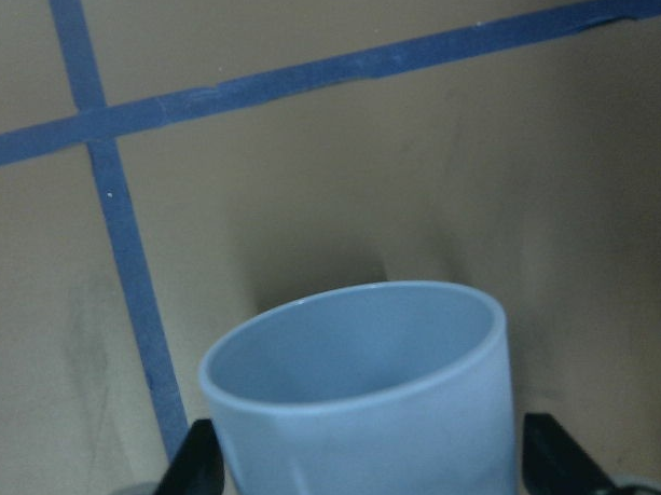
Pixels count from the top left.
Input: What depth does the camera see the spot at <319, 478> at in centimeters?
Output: Approximately 10.9 cm.
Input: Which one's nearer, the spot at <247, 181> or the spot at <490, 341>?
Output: The spot at <490, 341> is in front.
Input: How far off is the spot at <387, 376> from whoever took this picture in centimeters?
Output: It's about 15.8 cm away.
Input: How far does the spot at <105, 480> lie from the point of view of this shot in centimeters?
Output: Roughly 17.8 cm from the viewpoint.
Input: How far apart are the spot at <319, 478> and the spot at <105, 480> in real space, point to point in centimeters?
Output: About 10.9 cm, straight-line.
